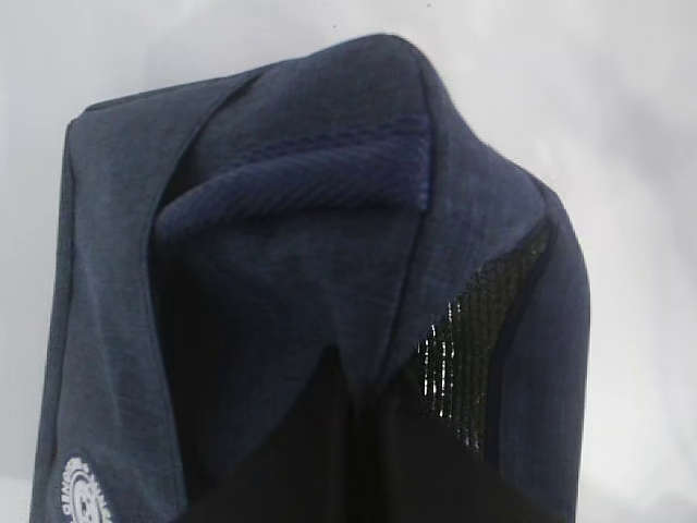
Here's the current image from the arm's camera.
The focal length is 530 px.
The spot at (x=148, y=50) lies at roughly 12.6 inches from the camera.
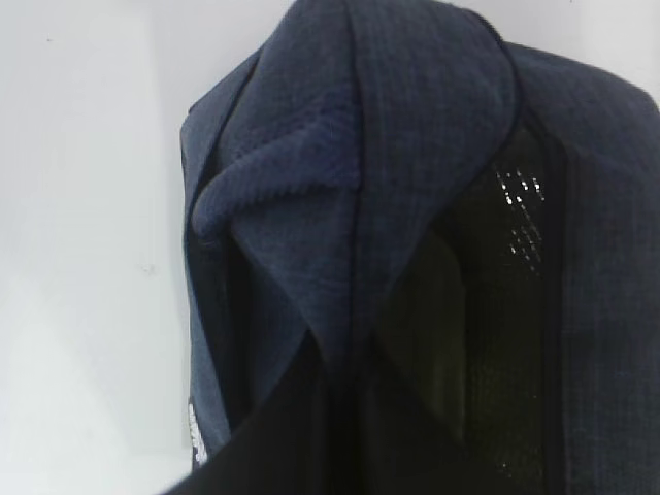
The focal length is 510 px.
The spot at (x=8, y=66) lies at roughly 11.8 inches from the camera.
